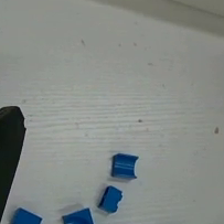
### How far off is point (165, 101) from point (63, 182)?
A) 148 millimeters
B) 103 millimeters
B

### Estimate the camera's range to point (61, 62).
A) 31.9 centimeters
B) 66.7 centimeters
A

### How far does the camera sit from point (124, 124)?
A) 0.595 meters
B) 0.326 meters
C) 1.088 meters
B

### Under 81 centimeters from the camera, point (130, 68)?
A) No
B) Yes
B

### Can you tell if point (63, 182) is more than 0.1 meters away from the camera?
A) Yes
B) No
A

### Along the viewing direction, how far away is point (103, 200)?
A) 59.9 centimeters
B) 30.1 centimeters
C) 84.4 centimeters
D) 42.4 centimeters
B

